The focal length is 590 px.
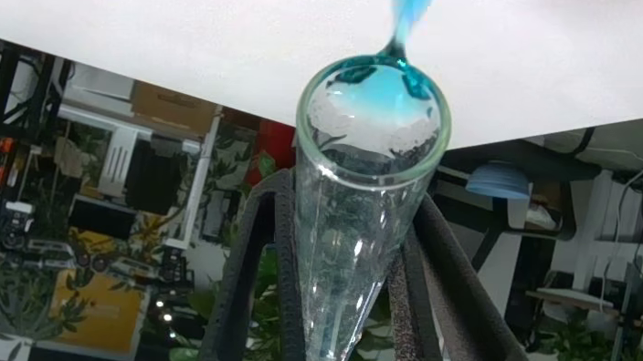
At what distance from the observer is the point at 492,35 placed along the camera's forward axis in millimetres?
235

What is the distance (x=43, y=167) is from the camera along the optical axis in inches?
101.29

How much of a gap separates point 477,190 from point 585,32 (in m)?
1.870

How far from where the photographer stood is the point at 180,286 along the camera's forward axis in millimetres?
2626

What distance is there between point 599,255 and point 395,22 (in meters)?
3.338

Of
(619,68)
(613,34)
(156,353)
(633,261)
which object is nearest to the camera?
(613,34)

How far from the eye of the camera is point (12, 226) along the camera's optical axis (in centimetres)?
230.3

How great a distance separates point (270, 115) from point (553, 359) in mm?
3325

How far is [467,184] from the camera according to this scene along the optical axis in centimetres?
203.8

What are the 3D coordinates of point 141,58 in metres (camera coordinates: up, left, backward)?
(0.082, 0.122, -0.397)

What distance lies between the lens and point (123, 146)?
9.035ft

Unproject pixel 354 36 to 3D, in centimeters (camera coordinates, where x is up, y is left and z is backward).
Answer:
(6.5, -1.5, -27.1)

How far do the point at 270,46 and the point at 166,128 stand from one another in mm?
2235

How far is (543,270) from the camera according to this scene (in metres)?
3.403

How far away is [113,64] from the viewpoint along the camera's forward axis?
0.432 meters

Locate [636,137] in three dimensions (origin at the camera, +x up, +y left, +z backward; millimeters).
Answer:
(168, -1245, -2408)

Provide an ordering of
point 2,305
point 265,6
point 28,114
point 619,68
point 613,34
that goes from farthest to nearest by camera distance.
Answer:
1. point 2,305
2. point 28,114
3. point 265,6
4. point 619,68
5. point 613,34

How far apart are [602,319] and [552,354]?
35.1cm

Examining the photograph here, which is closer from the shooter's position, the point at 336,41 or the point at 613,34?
the point at 613,34

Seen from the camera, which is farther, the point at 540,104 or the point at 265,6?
the point at 540,104

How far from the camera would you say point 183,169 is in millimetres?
2926

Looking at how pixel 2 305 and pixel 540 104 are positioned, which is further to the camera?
pixel 2 305

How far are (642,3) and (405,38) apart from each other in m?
0.095
